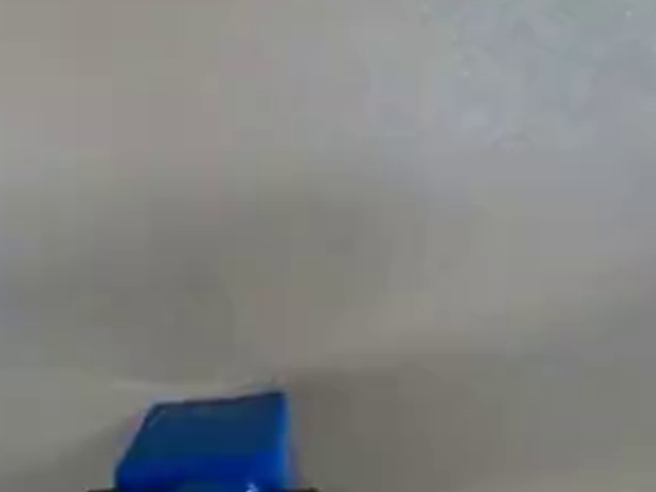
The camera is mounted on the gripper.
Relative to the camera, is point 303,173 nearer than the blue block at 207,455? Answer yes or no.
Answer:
no
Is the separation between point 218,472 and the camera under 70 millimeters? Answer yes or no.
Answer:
no
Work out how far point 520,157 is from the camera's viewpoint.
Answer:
187 millimeters
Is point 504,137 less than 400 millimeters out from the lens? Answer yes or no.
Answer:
yes
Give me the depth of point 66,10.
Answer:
183 millimeters
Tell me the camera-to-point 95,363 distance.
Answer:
190 millimeters
